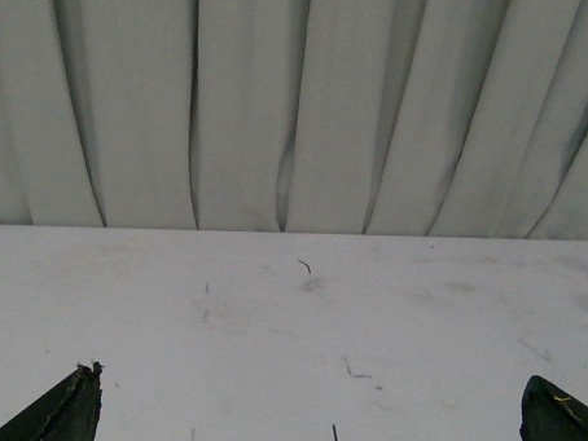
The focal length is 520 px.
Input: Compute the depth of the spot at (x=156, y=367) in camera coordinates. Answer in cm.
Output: The spot at (x=156, y=367) sits about 45.6 cm away.
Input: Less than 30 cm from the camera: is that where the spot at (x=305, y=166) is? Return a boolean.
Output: false
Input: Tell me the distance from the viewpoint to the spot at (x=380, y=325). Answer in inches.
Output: Its depth is about 21.2 in.
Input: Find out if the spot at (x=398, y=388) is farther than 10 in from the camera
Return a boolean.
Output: true
